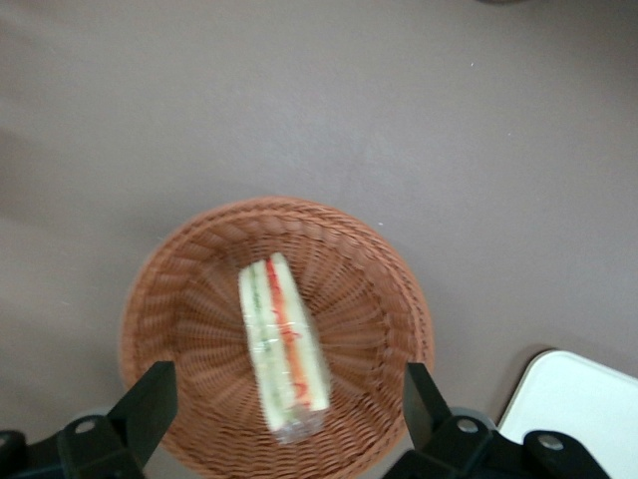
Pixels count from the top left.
To line up sideways with the tray near column 578, row 400, should the gripper move to the left or to the right? right
On the image's horizontal axis, does the sandwich fall left or right of the tray near column 578, row 400? left
how far and which way, in camera directions (left/right, up/down, forward/back), is the basket near column 369, row 299 from the tray near column 578, row 400? (Unit: cm) Use signs: + is right and down and forward. [-24, -12, -3]
